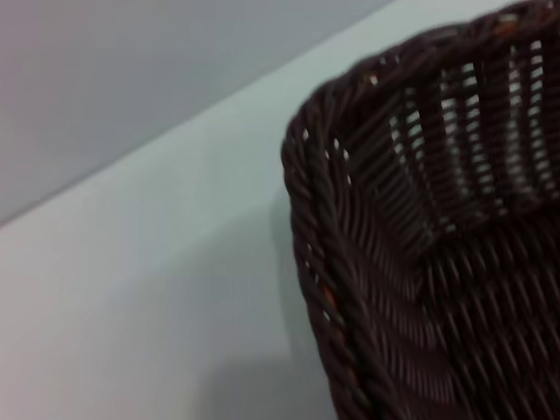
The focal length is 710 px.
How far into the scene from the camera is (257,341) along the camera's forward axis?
0.391 metres

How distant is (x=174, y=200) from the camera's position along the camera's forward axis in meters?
0.436

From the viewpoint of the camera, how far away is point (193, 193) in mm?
437

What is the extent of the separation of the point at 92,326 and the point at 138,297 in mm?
30

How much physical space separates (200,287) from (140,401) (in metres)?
0.069

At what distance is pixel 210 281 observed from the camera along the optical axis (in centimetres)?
40.9

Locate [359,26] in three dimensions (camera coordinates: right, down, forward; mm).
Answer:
(53, -123, 478)

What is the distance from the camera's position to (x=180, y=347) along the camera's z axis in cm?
39.3

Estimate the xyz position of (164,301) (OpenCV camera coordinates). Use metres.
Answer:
(-0.066, 0.052, 0.407)

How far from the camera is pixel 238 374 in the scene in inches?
15.07

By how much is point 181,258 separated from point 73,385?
9.0 centimetres

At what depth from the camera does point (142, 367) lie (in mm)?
390

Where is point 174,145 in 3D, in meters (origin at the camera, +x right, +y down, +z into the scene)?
(-0.067, -0.041, 0.452)

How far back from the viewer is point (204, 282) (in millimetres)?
410

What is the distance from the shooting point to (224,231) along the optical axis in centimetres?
42.3

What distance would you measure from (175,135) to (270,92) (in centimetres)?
6.7

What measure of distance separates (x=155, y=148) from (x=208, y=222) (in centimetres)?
6.5

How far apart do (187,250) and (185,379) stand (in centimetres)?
7.6
